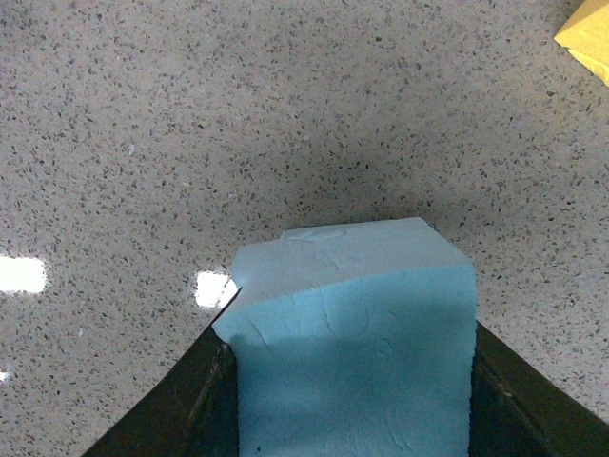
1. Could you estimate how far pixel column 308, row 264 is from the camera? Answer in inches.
~3.6 in.
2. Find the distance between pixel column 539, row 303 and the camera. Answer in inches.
~7.9 in.
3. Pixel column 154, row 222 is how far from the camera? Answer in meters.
~0.198 m.
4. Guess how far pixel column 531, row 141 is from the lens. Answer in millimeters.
~193 mm.
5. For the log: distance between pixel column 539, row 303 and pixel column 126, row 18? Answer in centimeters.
~26.0 cm.
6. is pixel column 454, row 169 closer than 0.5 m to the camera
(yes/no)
Yes.
